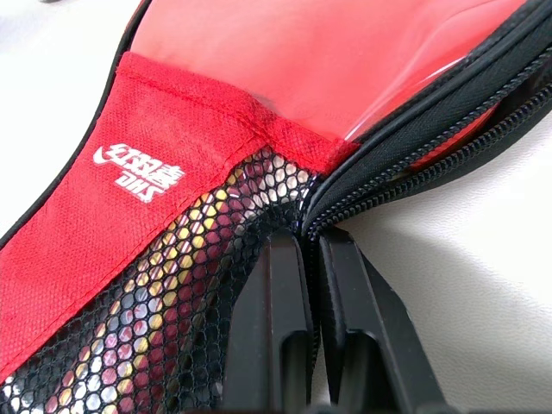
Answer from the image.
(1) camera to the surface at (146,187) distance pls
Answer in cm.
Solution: 10.7
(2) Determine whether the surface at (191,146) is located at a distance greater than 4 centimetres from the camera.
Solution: Yes
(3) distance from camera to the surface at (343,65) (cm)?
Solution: 10.4
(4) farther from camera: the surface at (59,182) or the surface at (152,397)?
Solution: surface at (59,182)
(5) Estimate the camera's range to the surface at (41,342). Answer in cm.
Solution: 9.9
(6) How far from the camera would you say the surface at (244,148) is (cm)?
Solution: 10.1
